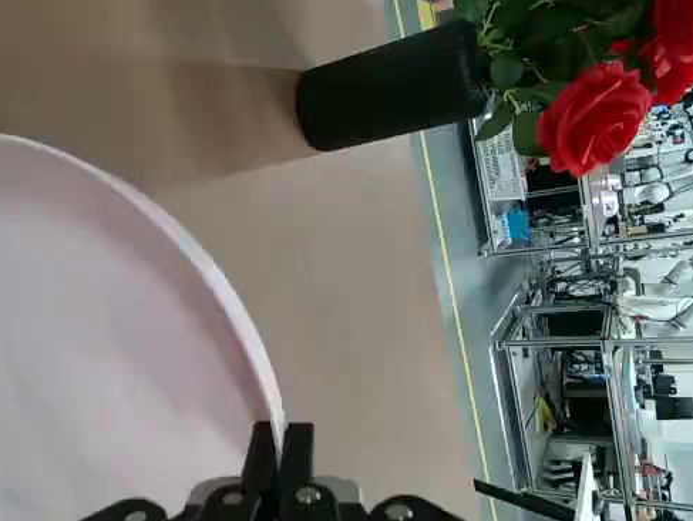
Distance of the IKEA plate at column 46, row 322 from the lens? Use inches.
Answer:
6.9
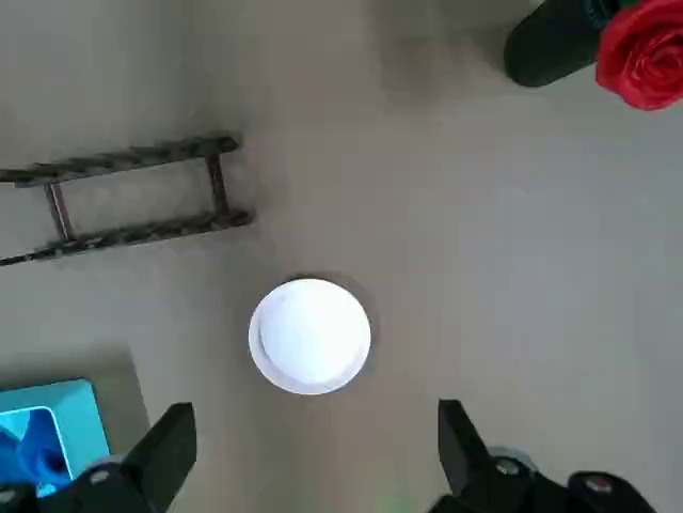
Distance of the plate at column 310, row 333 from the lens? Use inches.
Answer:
25.4
